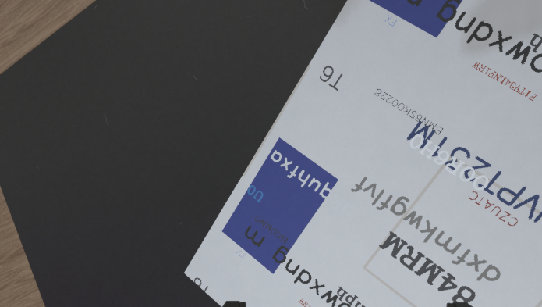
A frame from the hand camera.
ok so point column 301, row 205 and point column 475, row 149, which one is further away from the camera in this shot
Point column 301, row 205
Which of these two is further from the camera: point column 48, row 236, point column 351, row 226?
Point column 48, row 236
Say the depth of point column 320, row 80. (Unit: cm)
29.6 cm
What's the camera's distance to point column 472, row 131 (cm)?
26.5 cm
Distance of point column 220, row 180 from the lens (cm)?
33.5 cm
